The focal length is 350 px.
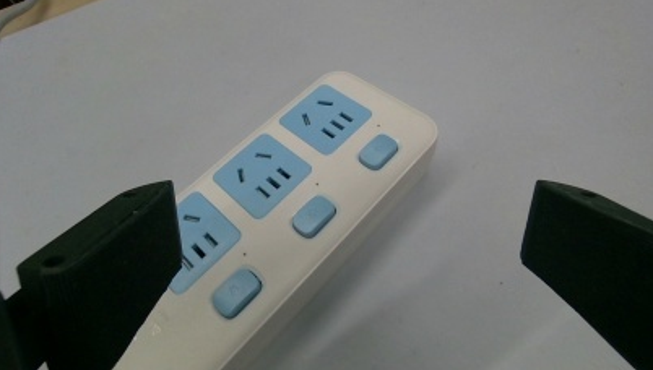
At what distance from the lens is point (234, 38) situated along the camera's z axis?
0.256m

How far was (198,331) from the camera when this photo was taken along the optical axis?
4.95 inches

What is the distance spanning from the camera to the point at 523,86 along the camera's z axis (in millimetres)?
208

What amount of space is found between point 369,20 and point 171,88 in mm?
146

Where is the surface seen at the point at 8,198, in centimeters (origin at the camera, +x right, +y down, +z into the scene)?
(-18.3, 0.8, 20.1)

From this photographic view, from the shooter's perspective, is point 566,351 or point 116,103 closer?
point 566,351

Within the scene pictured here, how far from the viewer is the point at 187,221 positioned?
0.149 metres

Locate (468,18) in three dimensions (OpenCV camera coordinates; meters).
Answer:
(0.098, -0.115, 0.244)

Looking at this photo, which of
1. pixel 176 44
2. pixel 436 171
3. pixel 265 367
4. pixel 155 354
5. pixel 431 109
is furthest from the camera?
pixel 176 44

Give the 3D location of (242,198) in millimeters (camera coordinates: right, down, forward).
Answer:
(-36, 6, 152)

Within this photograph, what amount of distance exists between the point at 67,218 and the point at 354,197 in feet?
0.523

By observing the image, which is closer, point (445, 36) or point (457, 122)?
point (457, 122)

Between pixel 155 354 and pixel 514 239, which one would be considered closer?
pixel 155 354

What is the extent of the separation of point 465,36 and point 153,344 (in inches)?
9.67

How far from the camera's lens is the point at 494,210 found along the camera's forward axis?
0.171 metres

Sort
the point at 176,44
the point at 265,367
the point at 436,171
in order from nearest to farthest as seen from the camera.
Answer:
1. the point at 265,367
2. the point at 436,171
3. the point at 176,44

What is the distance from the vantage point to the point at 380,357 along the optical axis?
14.3cm

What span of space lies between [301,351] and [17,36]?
1.101 ft

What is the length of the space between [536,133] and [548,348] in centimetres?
10.9

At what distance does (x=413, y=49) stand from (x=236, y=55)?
121 mm

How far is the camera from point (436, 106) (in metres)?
0.207

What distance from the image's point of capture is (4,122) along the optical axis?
0.233m

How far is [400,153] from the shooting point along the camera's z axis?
0.158 metres
